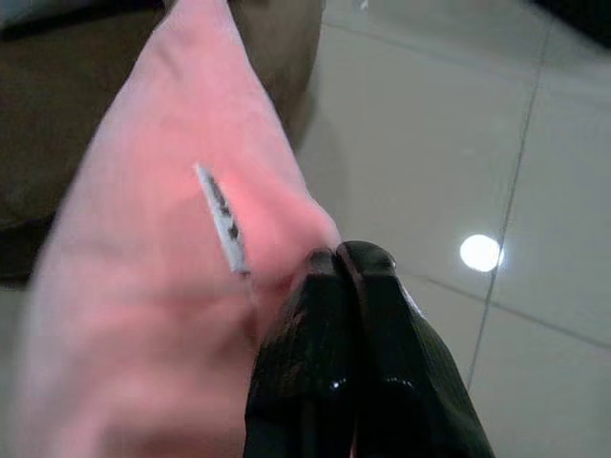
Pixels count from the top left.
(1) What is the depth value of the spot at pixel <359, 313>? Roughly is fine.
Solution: about 7 cm
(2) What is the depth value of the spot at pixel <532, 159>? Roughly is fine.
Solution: about 85 cm
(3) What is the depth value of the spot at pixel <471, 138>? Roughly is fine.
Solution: about 87 cm
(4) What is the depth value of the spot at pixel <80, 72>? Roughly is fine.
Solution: about 41 cm
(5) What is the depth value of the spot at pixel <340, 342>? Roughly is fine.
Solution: about 6 cm
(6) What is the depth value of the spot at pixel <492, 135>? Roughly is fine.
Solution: about 87 cm
